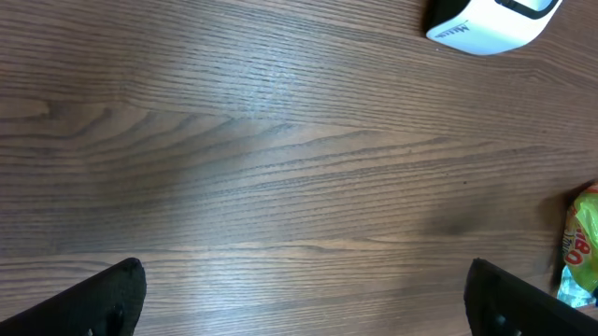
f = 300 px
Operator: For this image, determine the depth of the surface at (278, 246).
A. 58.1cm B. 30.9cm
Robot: B.
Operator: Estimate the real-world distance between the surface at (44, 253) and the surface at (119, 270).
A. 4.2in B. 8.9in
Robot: B.
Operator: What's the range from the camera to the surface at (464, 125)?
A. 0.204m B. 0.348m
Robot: B.
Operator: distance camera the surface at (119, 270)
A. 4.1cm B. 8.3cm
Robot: B.
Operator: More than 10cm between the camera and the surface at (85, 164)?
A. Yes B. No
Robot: A.
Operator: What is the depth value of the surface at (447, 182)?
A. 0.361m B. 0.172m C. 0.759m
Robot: A.
